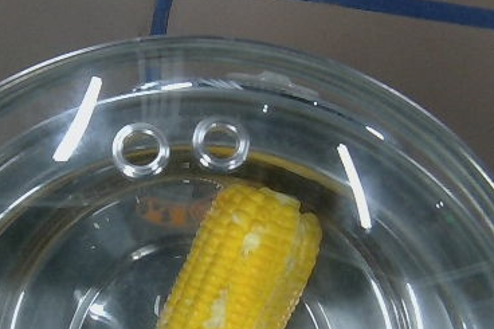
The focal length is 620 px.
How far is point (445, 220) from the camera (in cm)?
22.2
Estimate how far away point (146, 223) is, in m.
0.28
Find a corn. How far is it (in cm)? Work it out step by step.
Location: (240, 282)
Endpoints: (182, 268), (289, 317)
Apparent size = √((289 − 182)² + (317 − 268)²) = 118 px
Physical size ≈ 4.9 cm
Distance = focal length × physical size ÷ apparent size = 620 × 4.9 ÷ 118 = 25.7 cm
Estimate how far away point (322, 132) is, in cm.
22.6
